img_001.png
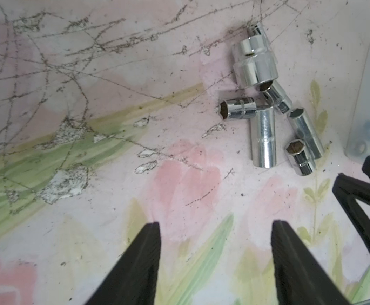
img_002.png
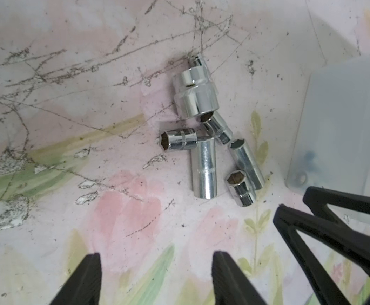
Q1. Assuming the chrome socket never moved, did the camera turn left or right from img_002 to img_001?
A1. Left

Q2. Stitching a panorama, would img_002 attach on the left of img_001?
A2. No

